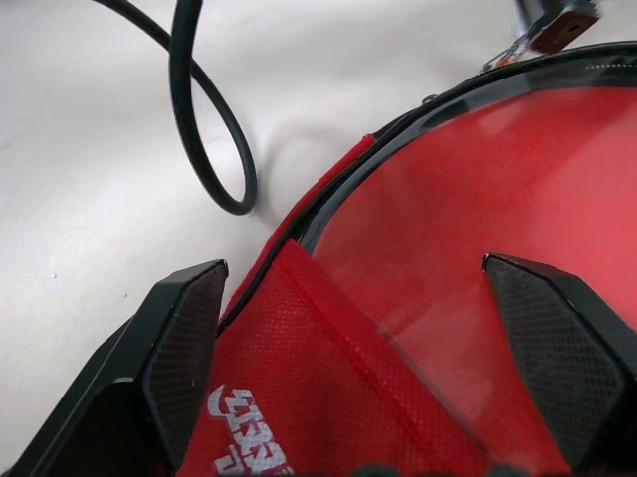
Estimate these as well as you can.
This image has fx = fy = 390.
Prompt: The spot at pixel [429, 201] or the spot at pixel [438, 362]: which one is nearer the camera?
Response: The spot at pixel [438, 362]

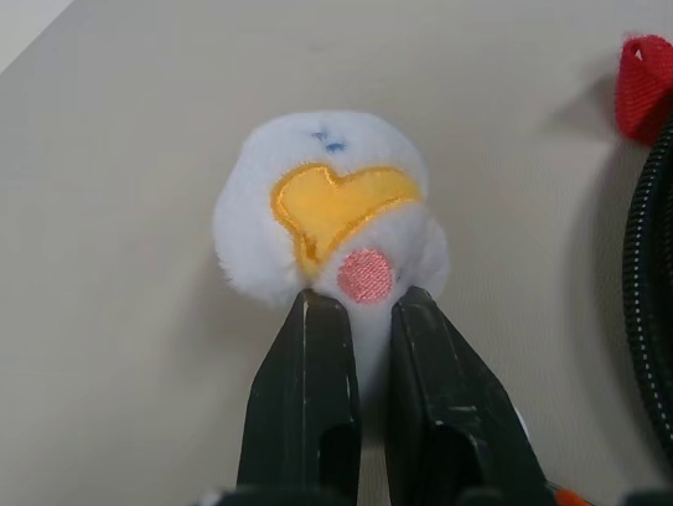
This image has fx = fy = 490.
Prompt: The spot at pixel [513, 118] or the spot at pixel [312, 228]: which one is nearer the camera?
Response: The spot at pixel [312, 228]

